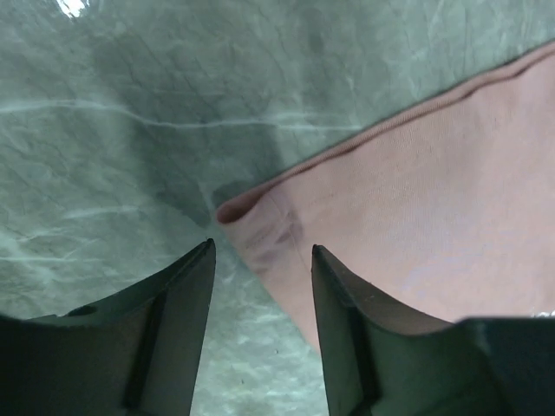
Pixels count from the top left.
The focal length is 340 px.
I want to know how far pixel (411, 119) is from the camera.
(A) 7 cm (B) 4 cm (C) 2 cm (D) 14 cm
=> (D) 14 cm
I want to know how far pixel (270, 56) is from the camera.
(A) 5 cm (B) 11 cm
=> (B) 11 cm
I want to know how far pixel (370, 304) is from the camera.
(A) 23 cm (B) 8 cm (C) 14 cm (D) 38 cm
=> (B) 8 cm
